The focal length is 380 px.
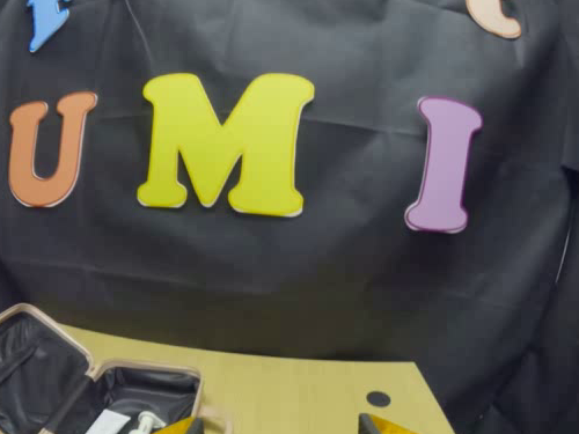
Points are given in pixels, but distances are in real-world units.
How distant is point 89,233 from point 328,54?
68.8 centimetres

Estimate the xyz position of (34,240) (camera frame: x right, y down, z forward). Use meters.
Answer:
(-0.651, 0.030, 0.823)

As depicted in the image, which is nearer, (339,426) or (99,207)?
(339,426)

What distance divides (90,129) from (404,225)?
2.430 feet

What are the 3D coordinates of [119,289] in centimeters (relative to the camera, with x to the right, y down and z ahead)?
(-40.0, 17.9, 82.0)

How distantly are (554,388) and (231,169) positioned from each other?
1118 mm

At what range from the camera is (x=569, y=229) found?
0.877 meters

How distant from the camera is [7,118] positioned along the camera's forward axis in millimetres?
799

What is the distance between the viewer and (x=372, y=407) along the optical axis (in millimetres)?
684

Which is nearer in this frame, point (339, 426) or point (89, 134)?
point (339, 426)

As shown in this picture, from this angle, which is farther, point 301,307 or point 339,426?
point 301,307

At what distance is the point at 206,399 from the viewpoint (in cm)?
65.8

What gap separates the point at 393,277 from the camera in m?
0.814

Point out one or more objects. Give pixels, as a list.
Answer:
- beige suitcase [83,403]
- white pump bottle [140,432]

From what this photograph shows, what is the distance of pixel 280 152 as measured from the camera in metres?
0.760

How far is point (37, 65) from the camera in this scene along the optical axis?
77.7 centimetres

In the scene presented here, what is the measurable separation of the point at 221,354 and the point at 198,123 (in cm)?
59.7

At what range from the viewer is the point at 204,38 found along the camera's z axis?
72.9cm
